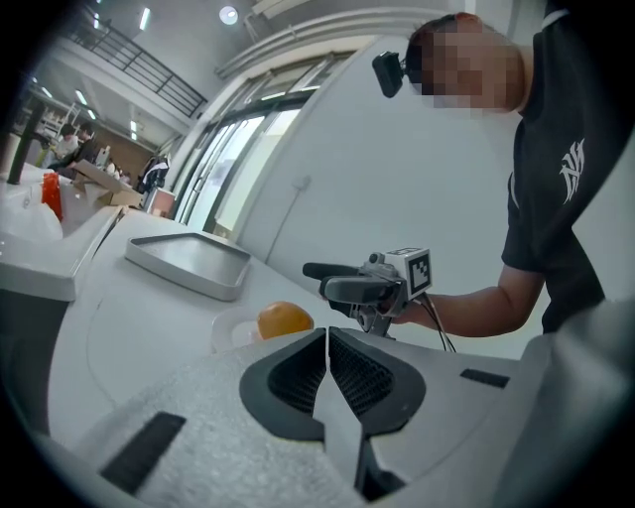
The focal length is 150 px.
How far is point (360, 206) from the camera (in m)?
0.713
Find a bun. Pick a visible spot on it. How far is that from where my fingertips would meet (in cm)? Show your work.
Where the fingertips would meet: at (330, 322), depth ~ 11.0 cm
Bun: at (285, 320), depth ~ 19.8 cm
Ahead = object depth - fingertip depth = 19.8 - 11.0 = 8.8 cm
Right of the fingertips ~ -5.7 cm
Down from the fingertips ~ 4.2 cm
Straight-line distance = sqrt(ahead**2 + right**2 + down**2) = sqrt(8.8**2 + (-5.7)**2 + 4.2**2) = 11.3 cm
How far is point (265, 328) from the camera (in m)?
0.191
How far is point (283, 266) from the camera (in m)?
0.800
